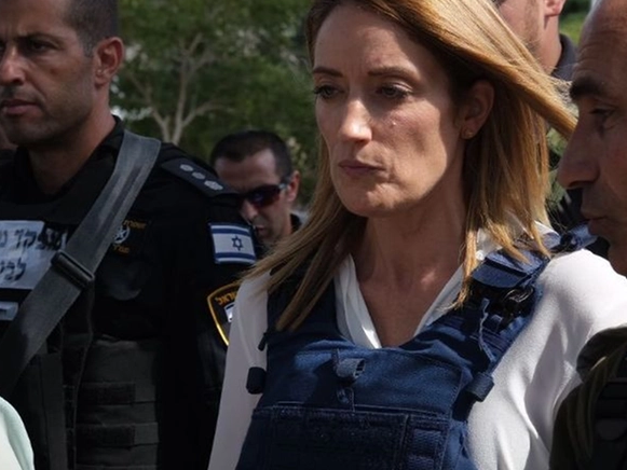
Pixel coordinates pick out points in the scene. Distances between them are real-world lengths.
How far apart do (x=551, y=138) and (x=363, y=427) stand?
1250 mm

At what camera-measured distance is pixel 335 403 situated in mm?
2704

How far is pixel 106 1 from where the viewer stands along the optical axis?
15.6 ft

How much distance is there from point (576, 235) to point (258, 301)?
0.60 meters

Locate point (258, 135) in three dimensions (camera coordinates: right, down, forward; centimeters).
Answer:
(-29, -52, 843)

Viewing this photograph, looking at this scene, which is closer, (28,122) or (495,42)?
(495,42)

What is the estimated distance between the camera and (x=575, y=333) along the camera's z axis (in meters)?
2.68

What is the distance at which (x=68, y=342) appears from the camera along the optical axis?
13.1 ft

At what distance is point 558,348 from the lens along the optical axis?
8.81 ft

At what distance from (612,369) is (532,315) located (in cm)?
48

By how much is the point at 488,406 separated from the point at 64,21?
2.32m

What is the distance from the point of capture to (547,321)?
2.71 meters

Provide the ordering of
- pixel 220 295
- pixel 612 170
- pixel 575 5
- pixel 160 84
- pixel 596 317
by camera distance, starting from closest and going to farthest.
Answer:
pixel 612 170 < pixel 596 317 < pixel 220 295 < pixel 160 84 < pixel 575 5

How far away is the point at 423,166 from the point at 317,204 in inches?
11.4

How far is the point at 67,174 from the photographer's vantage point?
14.3 feet

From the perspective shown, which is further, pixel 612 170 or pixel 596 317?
pixel 596 317

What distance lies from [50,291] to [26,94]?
0.68 metres

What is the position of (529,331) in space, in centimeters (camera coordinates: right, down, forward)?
(36, 16, 271)

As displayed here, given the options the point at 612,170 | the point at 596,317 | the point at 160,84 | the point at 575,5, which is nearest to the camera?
the point at 612,170

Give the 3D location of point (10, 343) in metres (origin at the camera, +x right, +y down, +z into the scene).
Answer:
(-0.74, 0.26, 3.92)

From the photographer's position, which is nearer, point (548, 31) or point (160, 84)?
point (548, 31)

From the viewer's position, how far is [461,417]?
2.63 meters

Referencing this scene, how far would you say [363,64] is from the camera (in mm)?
2884
